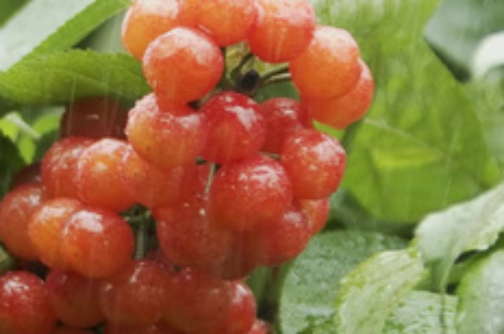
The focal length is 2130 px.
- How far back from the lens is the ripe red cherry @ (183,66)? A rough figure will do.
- ~38 cm.
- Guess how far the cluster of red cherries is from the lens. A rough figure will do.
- ~40 cm.
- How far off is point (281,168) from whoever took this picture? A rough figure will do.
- ~39 cm.
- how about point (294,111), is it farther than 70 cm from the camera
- No.
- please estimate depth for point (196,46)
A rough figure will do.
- ~38 cm.
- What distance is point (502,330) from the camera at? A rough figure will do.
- ~35 cm.
